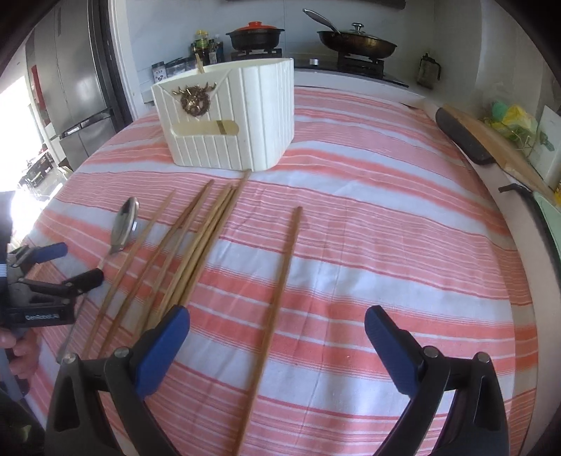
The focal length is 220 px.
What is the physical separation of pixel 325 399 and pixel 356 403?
0.80 inches

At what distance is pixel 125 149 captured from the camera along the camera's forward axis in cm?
33.6

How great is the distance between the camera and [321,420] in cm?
9.7

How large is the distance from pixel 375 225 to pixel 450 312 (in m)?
0.108

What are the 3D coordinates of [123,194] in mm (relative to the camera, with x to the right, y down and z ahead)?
(-215, -67, 240)

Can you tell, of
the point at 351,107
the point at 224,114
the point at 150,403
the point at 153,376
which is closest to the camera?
the point at 153,376

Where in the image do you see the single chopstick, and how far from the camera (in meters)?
[280,284], 0.158 meters

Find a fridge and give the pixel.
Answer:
(70, 87)

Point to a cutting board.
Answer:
(491, 140)

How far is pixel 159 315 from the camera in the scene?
0.141m

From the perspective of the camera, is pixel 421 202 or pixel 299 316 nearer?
pixel 299 316

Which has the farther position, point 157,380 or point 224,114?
point 224,114

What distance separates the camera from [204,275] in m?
0.165

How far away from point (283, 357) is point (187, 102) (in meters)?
0.254

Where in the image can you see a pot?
[254,33]

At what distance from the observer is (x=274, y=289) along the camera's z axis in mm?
156

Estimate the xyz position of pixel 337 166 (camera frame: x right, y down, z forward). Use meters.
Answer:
(0.073, -0.092, 0.242)

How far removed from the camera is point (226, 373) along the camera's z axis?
0.390 ft

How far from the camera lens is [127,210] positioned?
19.4cm

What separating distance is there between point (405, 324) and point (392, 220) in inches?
4.12

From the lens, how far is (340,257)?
16.9cm
